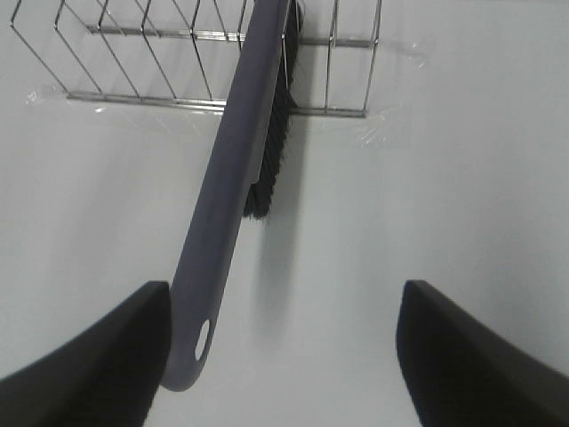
**Question:** the depth at the long grey plastic hand brush at pixel (x=236, y=160), in cm?
**Answer:** 28.9 cm.

**Question:** Report the point-to-point distance between pixel (x=348, y=331) and the long grey plastic hand brush at pixel (x=236, y=160). Use cm.
**Answer:** 17.7 cm.

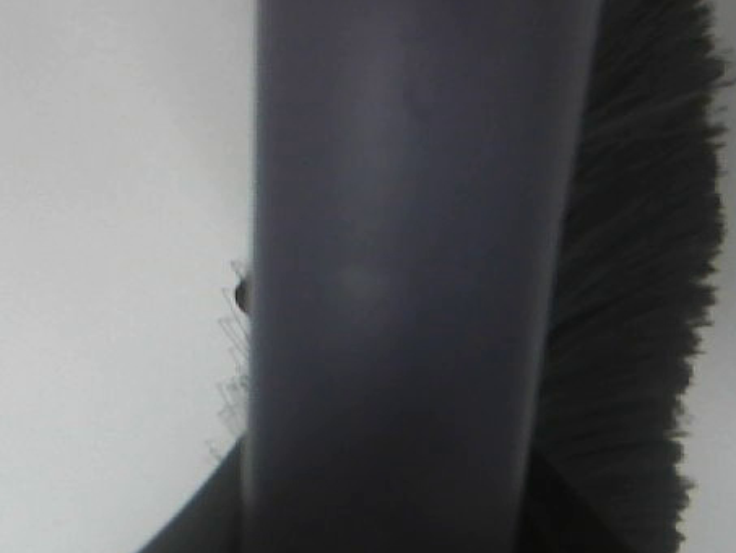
**Question:** the depth at the handle at pixel (x=410, y=246), in cm?
**Answer:** 8.1 cm.

**Question:** Report the point-to-point distance between the handle at pixel (x=410, y=246) and pixel (x=239, y=67). Use cm.
**Answer:** 8.1 cm.

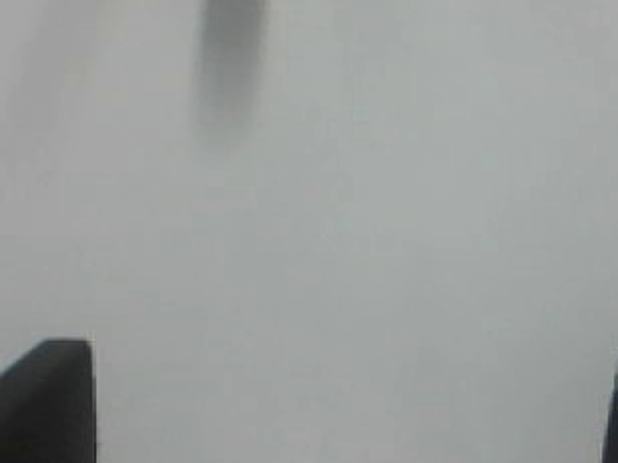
**Question:** the depth at pixel (x=205, y=143), in cm?
**Answer:** 45.4 cm.

**Question:** Report the point-to-point distance between pixel (x=225, y=33) and pixel (x=205, y=143). Use cm.
**Answer:** 7.4 cm.

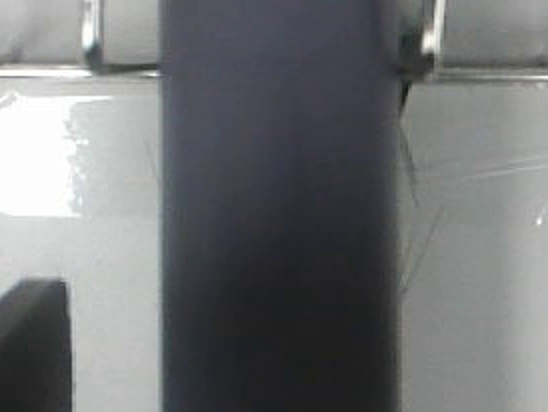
**Question:** the depth at pixel (x=79, y=351), in cm?
**Answer:** 23.3 cm.

**Question:** Report the point-to-point distance between pixel (x=7, y=103) and pixel (x=109, y=101). Use cm.
**Answer:** 2.2 cm.

